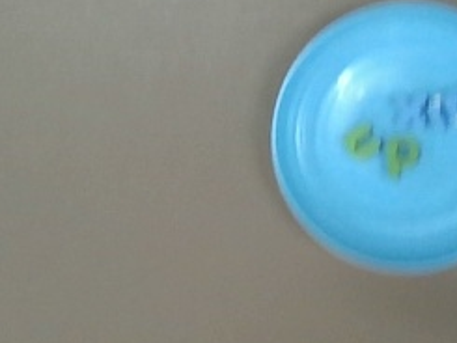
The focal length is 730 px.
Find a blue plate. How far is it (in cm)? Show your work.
Pixel: (407, 116)
Endpoints: (408, 0), (408, 273)
Apparent size = 273 - 0 = 273 px
Real size ~ 20.4 cm
Distance from the camera = focal length * real size / apparent size = 730 * 20.4 / 273 = 54.5 cm
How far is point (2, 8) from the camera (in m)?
0.594
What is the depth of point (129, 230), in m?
0.598
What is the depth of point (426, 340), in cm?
57.4
